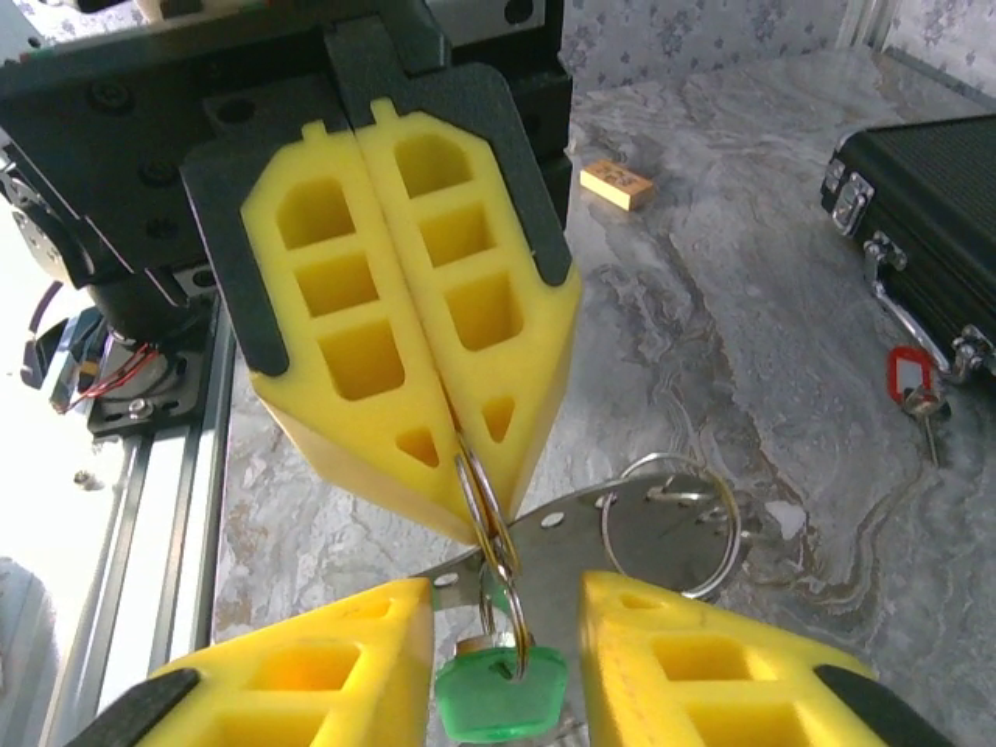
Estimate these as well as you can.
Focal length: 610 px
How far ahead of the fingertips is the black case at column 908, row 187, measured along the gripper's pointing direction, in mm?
329mm.
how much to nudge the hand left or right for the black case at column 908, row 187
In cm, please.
Right: 26.1cm.
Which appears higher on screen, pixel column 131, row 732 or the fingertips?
The fingertips.
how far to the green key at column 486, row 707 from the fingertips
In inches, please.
0.9in.
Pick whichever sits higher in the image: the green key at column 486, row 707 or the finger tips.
The finger tips.
